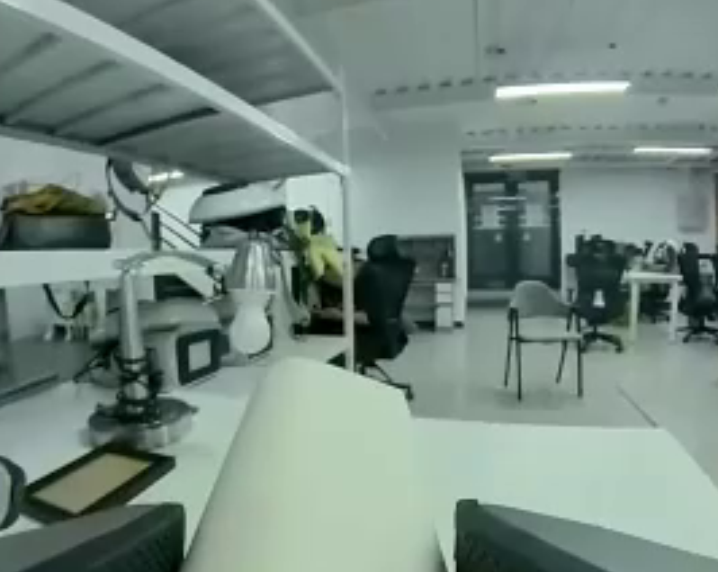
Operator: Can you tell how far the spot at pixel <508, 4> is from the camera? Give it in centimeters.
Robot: 268.6 cm
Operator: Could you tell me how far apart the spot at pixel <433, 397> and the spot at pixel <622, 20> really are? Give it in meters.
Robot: 3.331 m
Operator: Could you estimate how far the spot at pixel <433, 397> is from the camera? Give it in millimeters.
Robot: 2763 mm
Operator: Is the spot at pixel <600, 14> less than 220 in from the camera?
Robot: yes
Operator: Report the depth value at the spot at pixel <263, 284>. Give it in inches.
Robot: 17.9 in
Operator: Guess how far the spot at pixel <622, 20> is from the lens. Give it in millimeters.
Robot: 2714 mm
